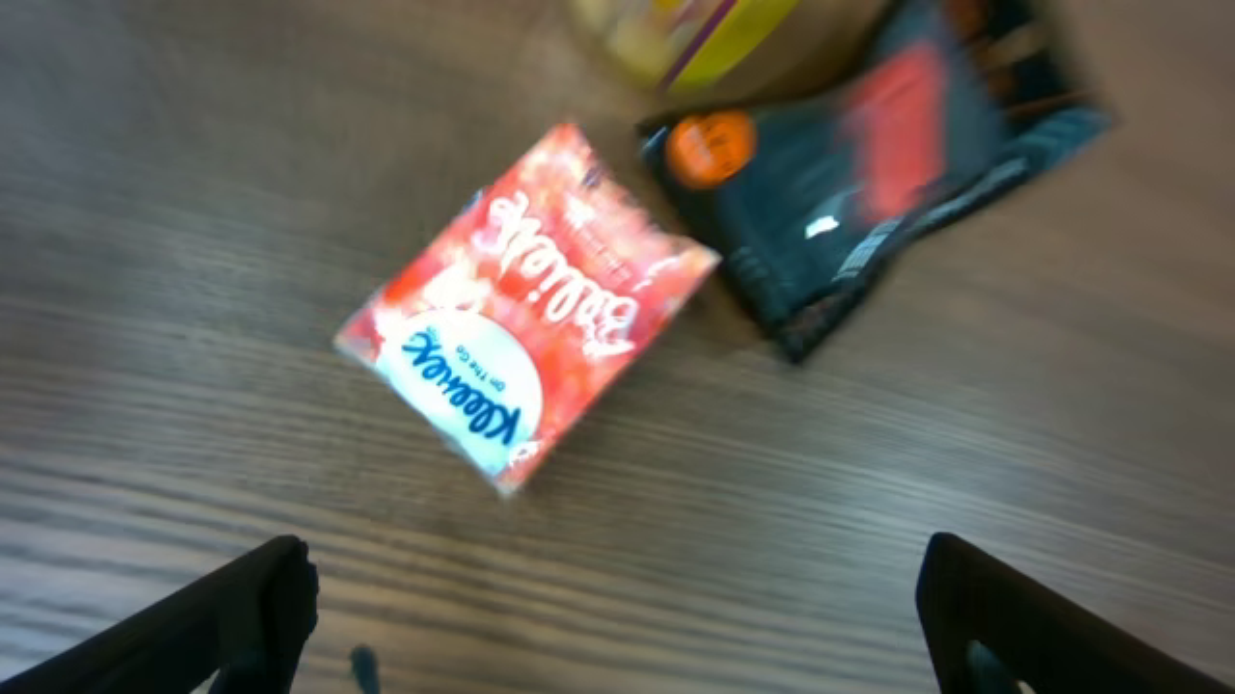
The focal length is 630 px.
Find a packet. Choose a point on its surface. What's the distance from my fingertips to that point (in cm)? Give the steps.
Where the fingertips would meet: pixel (612, 569), depth ≈ 9.5 cm
Packet: pixel (516, 317), depth ≈ 13.1 cm
Ahead = object depth - fingertip depth = 13.1 - 9.5 = 3.6 cm
Right of the fingertips ≈ -2.1 cm
Down from the fingertips ≈ -4.0 cm
Straight-line distance = sqrt(ahead^2 + right^2 + down^2) = sqrt(3.6^2 + (-2.1)^2 + (-4.0)^2) = 5.8 cm
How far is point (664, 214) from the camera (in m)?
0.177
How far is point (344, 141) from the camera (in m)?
0.156
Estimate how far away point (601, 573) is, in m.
0.167
